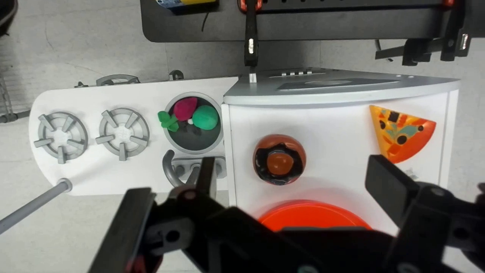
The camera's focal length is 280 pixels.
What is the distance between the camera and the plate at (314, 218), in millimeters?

~340 mm.

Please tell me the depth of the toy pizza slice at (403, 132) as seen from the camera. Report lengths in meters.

~0.299 m.

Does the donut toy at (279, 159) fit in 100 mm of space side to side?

Yep.

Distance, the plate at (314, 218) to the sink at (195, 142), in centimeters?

~47.7 cm.

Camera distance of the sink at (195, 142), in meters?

~0.758 m.

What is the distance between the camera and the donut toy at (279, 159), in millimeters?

~308 mm.

